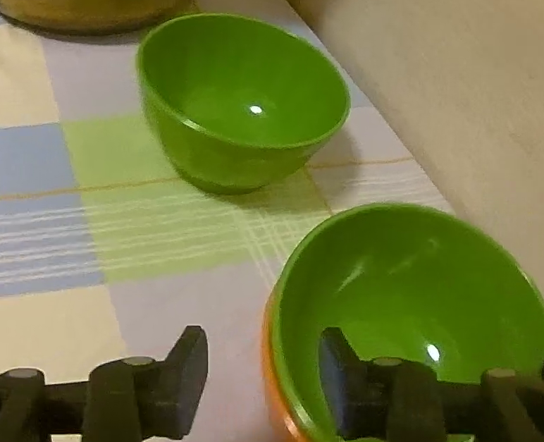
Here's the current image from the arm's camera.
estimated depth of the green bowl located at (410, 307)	0.280 m
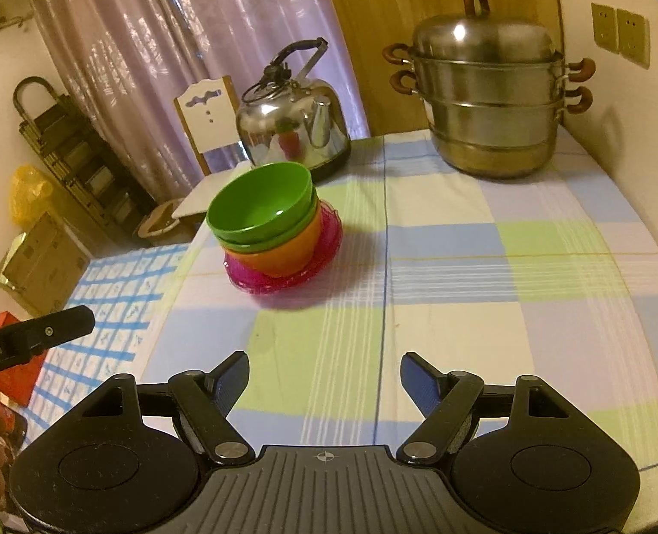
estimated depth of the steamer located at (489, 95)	0.388 m
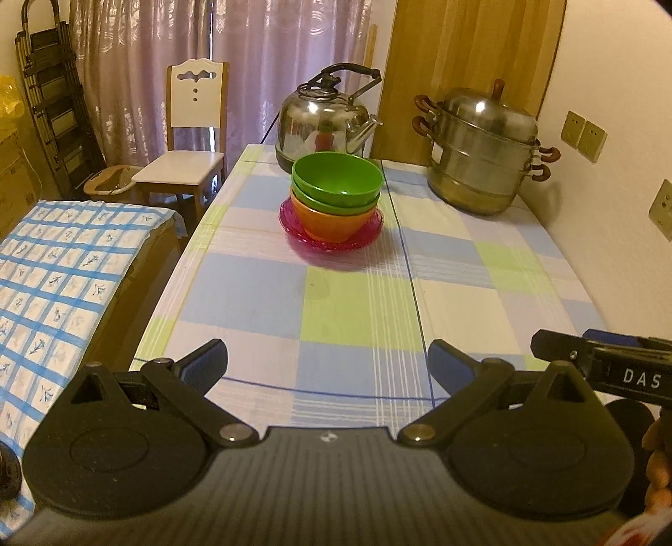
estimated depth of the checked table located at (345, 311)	0.451 m
